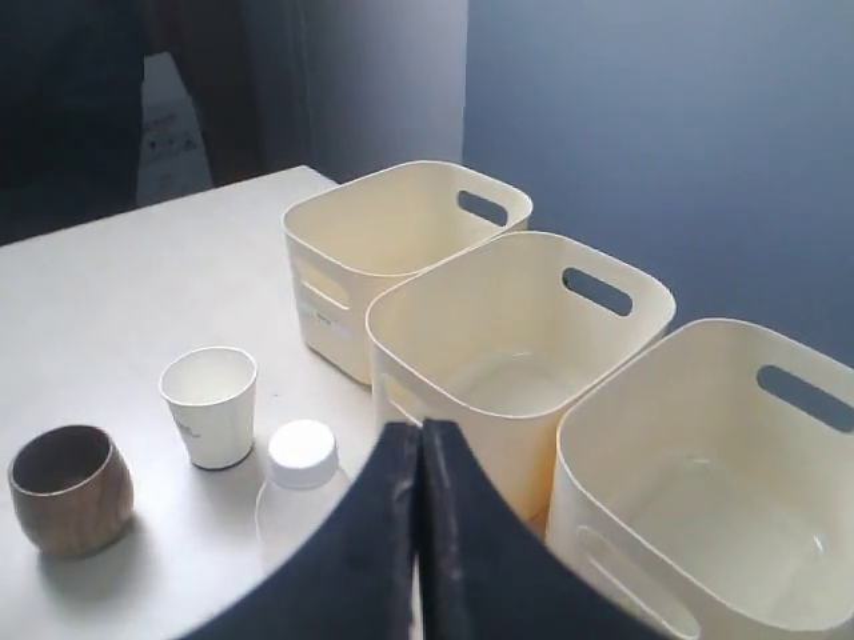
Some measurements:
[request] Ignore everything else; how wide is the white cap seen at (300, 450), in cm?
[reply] 3.8 cm
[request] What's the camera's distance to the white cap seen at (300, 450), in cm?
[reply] 37.8 cm
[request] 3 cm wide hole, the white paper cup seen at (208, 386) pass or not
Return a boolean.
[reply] false
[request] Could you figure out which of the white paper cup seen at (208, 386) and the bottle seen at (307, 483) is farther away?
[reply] the white paper cup
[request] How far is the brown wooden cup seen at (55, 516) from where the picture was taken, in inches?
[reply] 17.4 in
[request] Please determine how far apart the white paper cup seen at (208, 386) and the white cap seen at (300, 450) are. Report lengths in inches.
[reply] 8.7 in
